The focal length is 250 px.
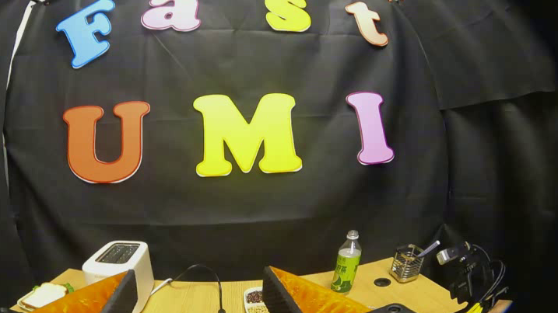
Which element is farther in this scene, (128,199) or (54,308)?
(128,199)

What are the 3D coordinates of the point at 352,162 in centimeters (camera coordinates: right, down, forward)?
(25.8, 2.2, 84.6)

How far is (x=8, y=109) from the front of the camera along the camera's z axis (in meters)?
0.457

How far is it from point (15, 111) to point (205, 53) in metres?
0.723

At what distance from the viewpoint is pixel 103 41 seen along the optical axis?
600 mm

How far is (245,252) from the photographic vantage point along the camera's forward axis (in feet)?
2.368

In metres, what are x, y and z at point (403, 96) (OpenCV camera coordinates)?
(0.533, -0.273, 0.914)

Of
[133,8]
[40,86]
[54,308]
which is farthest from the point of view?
[133,8]

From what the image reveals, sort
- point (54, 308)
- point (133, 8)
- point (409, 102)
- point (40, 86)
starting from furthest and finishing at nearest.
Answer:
point (409, 102) > point (133, 8) > point (40, 86) > point (54, 308)

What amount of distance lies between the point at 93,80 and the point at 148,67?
19.1 cm

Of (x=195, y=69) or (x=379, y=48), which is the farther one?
(x=379, y=48)

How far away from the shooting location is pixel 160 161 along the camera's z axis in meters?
0.669

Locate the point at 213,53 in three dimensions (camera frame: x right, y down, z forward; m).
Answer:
(-0.192, -0.386, 0.735)

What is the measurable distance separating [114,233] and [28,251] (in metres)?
0.390

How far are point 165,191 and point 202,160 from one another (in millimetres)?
156

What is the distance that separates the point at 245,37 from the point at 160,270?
927 mm

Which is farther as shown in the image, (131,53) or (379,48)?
(379,48)

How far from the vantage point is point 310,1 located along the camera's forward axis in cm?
88.2

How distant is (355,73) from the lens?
0.891 metres

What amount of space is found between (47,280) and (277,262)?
839mm

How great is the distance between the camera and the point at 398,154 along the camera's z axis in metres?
0.884

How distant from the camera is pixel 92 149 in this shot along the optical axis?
0.593 m

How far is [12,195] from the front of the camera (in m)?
0.448
